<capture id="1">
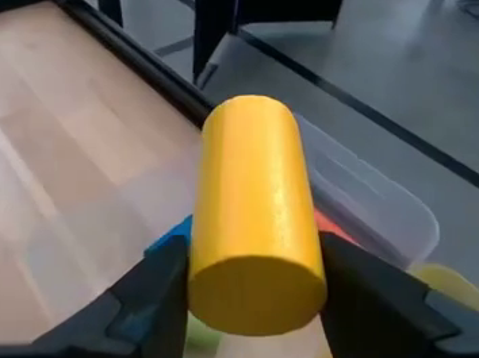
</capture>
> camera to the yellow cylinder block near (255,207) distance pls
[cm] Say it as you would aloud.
Nine centimetres
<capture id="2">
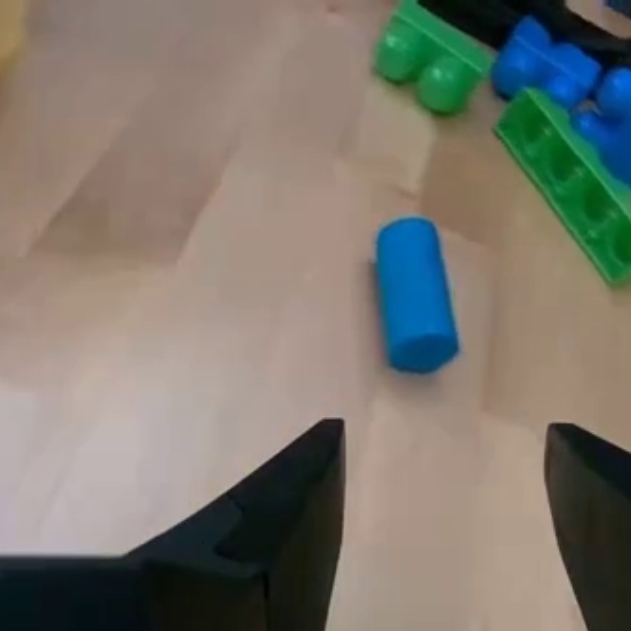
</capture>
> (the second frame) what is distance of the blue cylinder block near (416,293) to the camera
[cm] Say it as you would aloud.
Twenty-five centimetres
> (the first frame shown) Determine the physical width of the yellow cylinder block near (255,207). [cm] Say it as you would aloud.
Three centimetres
